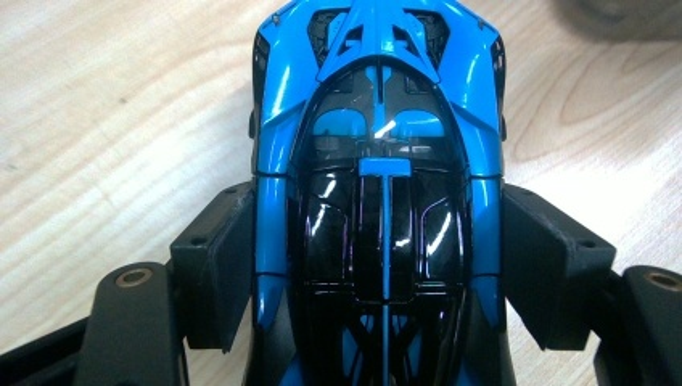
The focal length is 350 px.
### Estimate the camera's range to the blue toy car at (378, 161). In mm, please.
80 mm

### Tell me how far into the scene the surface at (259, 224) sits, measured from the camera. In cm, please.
8.5 cm

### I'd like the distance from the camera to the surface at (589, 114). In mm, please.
155 mm

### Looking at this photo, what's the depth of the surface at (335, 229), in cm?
8.1 cm

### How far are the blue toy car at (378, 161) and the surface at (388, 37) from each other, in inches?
1.2 in

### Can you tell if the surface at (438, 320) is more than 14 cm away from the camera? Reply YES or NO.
NO

